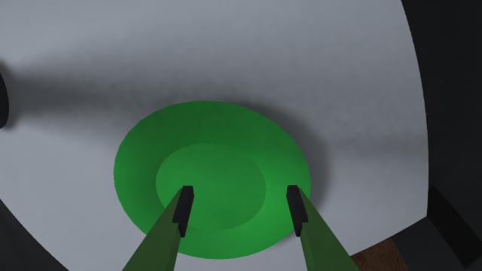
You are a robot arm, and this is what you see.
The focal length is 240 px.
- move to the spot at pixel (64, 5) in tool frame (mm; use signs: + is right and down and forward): -155, -134, 66
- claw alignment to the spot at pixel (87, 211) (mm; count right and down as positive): -190, 97
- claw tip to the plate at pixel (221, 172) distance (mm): 74
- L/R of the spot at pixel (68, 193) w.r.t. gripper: left
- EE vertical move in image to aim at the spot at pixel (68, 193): down
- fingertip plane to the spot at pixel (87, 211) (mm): 70
